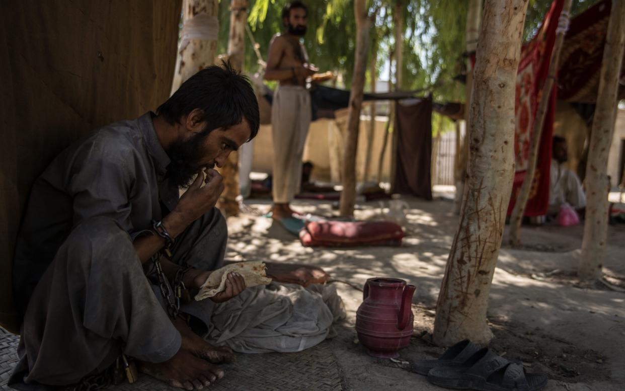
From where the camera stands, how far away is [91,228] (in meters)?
1.71

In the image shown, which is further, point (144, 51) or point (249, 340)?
point (144, 51)

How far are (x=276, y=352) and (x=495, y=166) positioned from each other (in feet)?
4.17

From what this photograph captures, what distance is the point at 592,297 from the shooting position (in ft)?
11.2

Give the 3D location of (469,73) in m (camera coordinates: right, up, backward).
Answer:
(2.17, 1.70, -7.55)

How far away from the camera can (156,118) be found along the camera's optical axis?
2158mm

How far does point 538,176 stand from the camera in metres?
6.04

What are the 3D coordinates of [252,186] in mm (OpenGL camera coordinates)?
(-1118, 170, -10195)

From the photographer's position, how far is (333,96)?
8.87 meters

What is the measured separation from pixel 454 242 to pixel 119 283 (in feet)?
5.05

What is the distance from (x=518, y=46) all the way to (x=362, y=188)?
8487 millimetres

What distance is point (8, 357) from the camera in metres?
2.22

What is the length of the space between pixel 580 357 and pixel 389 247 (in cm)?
276

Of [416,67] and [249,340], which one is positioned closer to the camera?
[249,340]

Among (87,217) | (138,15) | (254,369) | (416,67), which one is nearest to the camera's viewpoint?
(87,217)

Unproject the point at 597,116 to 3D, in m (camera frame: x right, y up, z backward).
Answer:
(2.11, 0.58, -4.03)

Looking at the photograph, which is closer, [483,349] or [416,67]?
[483,349]

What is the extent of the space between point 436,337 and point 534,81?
3.43 m

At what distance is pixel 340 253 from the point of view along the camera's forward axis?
4852 mm

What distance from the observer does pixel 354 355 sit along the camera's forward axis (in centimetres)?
241

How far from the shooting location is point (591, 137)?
4062 mm

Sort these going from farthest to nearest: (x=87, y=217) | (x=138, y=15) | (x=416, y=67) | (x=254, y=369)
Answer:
(x=416, y=67)
(x=138, y=15)
(x=254, y=369)
(x=87, y=217)

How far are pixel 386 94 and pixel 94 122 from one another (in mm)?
7050
